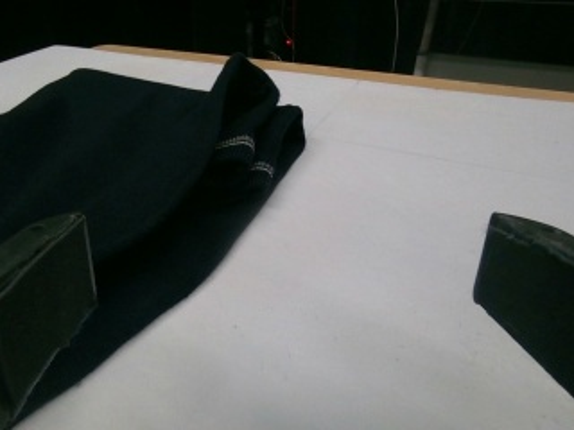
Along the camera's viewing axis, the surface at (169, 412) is 14.1 centimetres out.
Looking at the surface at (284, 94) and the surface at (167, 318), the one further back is the surface at (284, 94).
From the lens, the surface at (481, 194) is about 26.2 centimetres away.
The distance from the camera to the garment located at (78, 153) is 26.6 centimetres.
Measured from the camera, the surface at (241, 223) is 22.4 centimetres away.
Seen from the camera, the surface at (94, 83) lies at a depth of 32.7 centimetres.
